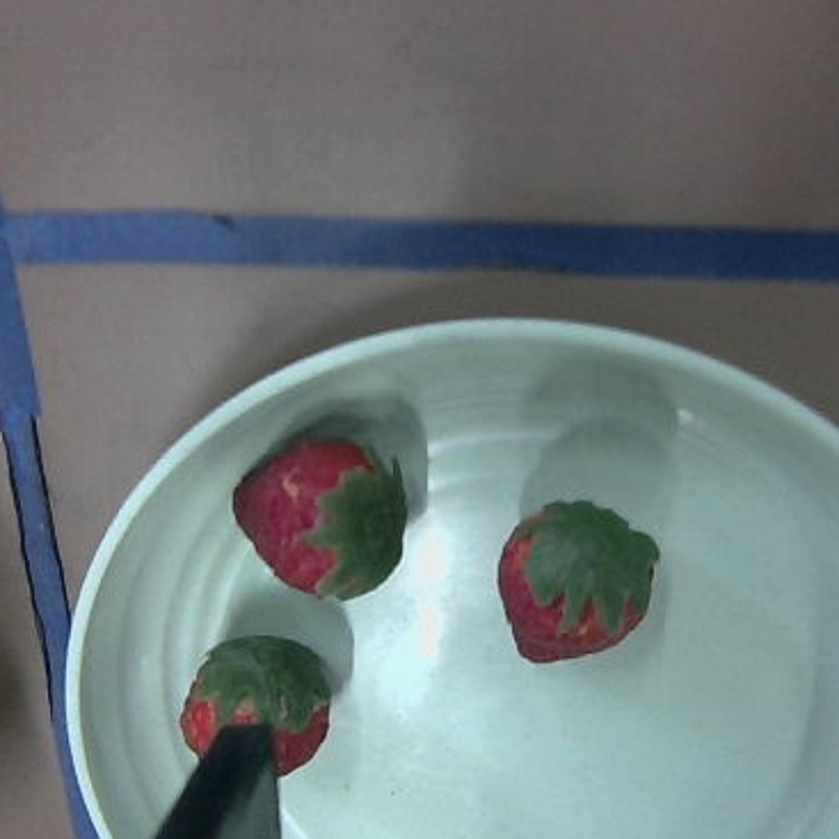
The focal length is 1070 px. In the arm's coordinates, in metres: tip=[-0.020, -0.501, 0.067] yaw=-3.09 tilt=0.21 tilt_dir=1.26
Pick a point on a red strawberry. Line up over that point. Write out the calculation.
Red strawberry: pixel (574, 572)
Where the gripper would land: (603, 588)
Gap right in the image ≈ -0.006 m
Gap up in the image ≈ 0.002 m
Image right, in the arm's axes = (cos(yaw), sin(yaw)) = (cos(-3.09), sin(-3.09)) = (-0.999, -0.052)
Image up, in the arm's axes = (-sin(yaw), cos(yaw)) = (0.052, -0.999)
Move = gap right × image right + gap up × image up = -0.006 × (-0.999, -0.052) + 0.002 × (0.052, -0.999) = (0.006, -0.002) m
New position = tip + move = (-0.020, -0.501) + (0.006, -0.002) = (-0.014, -0.503) m
Length of the move = √(0.006² + (-0.002)²) = 0.006 m
Lined up already (within 0.02 m)? 0.006 < 0.02, so yes
